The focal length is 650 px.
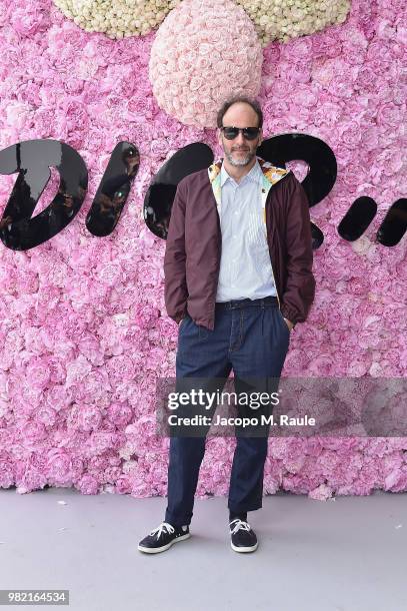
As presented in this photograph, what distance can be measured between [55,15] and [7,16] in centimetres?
22

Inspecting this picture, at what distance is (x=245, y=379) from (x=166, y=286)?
47 cm

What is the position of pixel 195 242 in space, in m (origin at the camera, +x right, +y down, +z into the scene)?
(-0.03, -0.24, 2.42)

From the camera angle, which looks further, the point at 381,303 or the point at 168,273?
the point at 381,303

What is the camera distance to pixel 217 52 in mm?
2646

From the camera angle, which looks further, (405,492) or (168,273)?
(405,492)

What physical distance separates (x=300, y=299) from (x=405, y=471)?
3.88 ft

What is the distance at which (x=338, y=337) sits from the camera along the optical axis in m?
2.96

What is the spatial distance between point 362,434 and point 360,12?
1893mm

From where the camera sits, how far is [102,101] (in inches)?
113

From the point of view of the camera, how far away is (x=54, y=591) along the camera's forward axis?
85.7 inches

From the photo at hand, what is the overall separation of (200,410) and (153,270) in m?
0.74

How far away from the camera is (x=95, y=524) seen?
2.71 m

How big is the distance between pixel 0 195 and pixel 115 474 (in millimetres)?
1394

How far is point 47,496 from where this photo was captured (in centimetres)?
299

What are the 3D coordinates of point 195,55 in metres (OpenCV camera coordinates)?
(-0.03, -1.02, 2.65)

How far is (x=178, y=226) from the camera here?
8.14ft

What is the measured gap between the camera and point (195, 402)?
8.13ft

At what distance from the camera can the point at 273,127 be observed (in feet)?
9.36

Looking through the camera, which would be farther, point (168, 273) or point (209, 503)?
point (209, 503)

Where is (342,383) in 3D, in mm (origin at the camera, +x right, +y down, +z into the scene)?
(643, 363, 3006)
